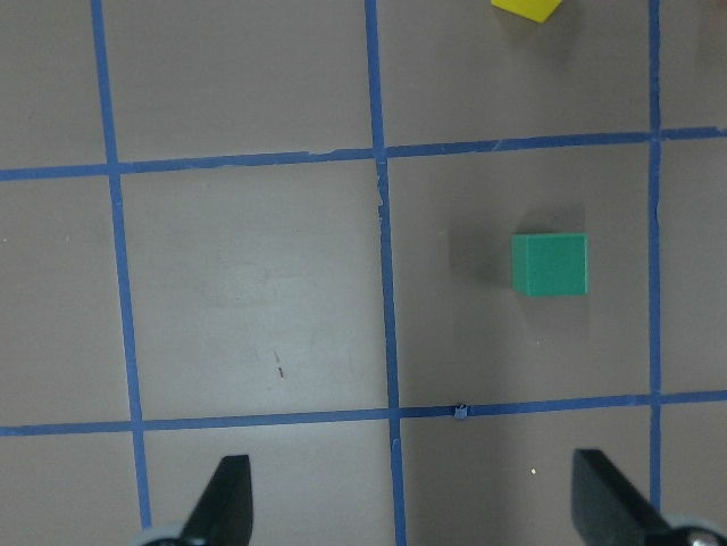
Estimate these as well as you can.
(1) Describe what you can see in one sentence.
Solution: A green block sits on a grey surface marked with a blue grid, with part of a yellow object at the top edge and two dark gripper fingers at the bottom.
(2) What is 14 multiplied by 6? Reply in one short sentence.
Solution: 14 multiplied by 6 is 84.
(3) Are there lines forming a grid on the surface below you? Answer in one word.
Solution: Yes
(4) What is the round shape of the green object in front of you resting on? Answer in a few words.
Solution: It's block-shaped, resting on a grey surface.
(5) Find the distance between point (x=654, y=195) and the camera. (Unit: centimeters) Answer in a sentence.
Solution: The depth of point (x=654, y=195) is 46.6 cm.
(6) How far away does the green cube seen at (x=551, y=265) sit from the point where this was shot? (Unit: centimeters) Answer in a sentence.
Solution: The green cube seen at (x=551, y=265) is at a depth of 42.4 cm.
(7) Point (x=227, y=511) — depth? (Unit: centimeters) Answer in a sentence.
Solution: Looking through the camera, point (x=227, y=511) is about 12.3 cm away.
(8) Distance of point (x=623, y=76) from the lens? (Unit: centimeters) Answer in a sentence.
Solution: Point (x=623, y=76) lies at roughly 45.7 cm from the camera.
